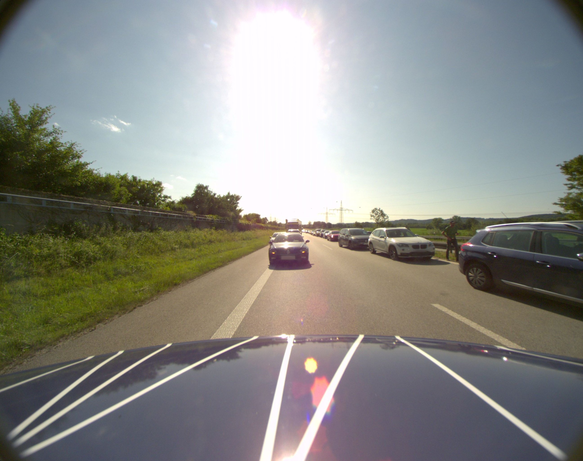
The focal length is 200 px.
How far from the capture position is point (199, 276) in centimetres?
770

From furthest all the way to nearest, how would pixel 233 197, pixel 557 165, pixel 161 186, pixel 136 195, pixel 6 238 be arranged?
pixel 233 197 → pixel 557 165 → pixel 161 186 → pixel 136 195 → pixel 6 238

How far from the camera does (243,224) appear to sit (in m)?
32.1

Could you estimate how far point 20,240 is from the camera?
6318 mm

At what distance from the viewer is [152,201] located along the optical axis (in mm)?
14208

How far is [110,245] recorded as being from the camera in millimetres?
8632

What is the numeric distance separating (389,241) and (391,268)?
2281mm

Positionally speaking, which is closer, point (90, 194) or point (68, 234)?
point (68, 234)

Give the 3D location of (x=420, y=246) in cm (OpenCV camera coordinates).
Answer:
(554, 60, 890)

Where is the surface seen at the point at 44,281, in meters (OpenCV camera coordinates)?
(-6.94, 1.35, 5.72)

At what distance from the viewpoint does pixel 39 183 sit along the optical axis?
7.80 metres

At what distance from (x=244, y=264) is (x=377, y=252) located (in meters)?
7.24

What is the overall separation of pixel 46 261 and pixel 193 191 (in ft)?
63.0

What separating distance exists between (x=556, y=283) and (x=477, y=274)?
146cm

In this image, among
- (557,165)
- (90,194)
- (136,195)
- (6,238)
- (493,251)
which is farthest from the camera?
(557,165)

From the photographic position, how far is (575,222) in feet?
59.0

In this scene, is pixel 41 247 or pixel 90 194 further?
pixel 90 194

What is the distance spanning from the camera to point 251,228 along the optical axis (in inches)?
1562

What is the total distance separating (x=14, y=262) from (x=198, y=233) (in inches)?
425

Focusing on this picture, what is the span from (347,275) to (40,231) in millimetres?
10364

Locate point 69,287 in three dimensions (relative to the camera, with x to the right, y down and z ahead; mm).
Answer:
(-6262, 1520, 5741)

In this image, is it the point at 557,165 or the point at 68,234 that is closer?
the point at 68,234

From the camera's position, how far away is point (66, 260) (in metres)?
6.57
